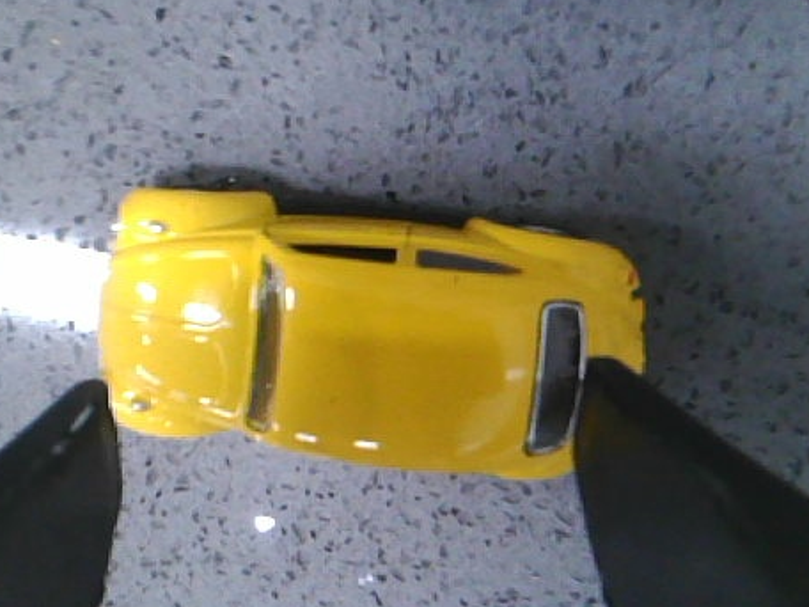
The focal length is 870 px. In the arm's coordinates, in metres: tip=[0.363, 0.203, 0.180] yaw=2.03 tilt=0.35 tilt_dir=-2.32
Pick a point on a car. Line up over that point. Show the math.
Car: pixel (369, 341)
Going straight down, the gripper lands at: (382, 381)
Gap right in the picture: about -0.002 m
Gap up in the picture: about 0.007 m
Picture right, in the arm's axes = (cos(yaw), sin(yaw)) = (cos(2.03), sin(2.03)) = (-0.443, 0.896)
Picture up, in the arm's axes = (-sin(yaw), cos(yaw)) = (-0.896, -0.443)
Move = gap right * picture right + gap up * picture up = -0.002 * (-0.443, 0.896) + 0.007 * (-0.896, -0.443) = (-0.005, -0.005) m
Goal = tip + move = (0.363, 0.203) + (-0.005, -0.005) = (0.358, 0.198) m
Length of the move = sqrt((-0.005)^2 + (-0.005)^2) = 0.007 m
Lined up to begin with (within 0.02 m)? 0.007 < 0.02, so yes
